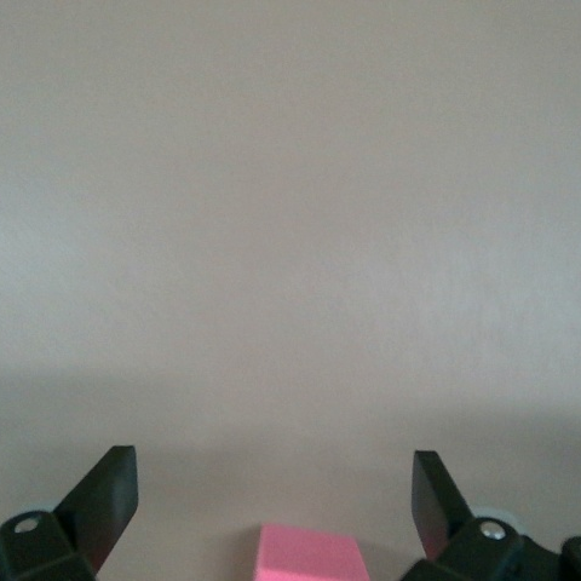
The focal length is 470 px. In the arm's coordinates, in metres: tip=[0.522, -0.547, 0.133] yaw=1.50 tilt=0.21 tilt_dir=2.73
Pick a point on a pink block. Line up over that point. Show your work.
Pink block: pixel (294, 553)
Spot straight below the gripper: (274, 417)
Gap right in the image ≈ 0.010 m
Gap up in the image ≈ -0.073 m
Image right, in the arm's axes = (cos(yaw), sin(yaw)) = (cos(1.50), sin(1.50)) = (0.071, 0.997)
Image up, in the arm's axes = (-sin(yaw), cos(yaw)) = (-0.997, 0.071)
Move = gap right × image right + gap up × image up = 0.010 × (0.071, 0.997) + (-0.073) × (-0.997, 0.071) = (0.073, 0.005) m
Goal = tip + move = (0.522, -0.547) + (0.073, 0.005) = (0.595, -0.542) m
Length of the move = √(0.073² + 0.005²) = 0.073 m
Lined up already (within 0.02 m)? 0.073 ≥ 0.02, so no
